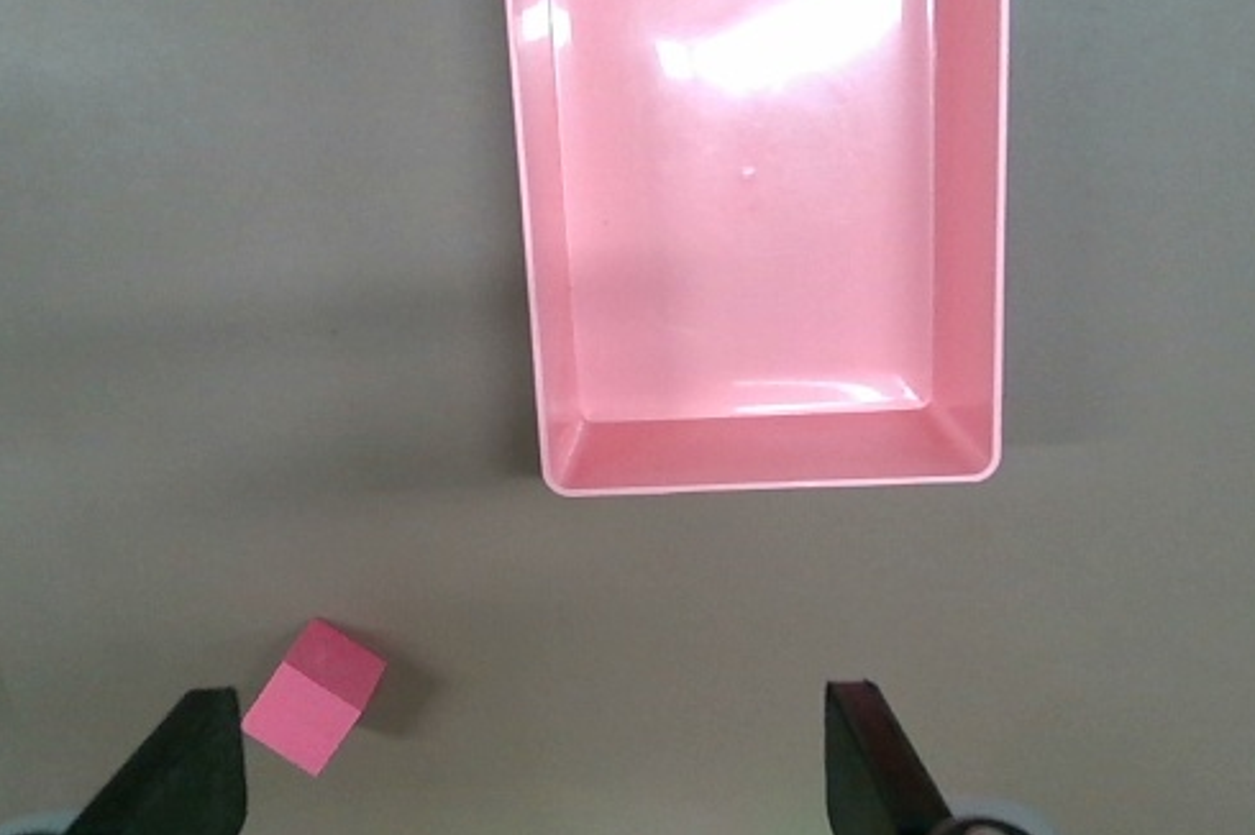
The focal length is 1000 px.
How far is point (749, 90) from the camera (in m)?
0.585
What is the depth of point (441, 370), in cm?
63.8
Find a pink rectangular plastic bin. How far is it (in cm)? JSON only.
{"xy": [761, 167], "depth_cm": 59.4}
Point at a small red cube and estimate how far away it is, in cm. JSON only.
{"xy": [316, 692], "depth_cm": 62.8}
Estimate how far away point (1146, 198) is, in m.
0.577
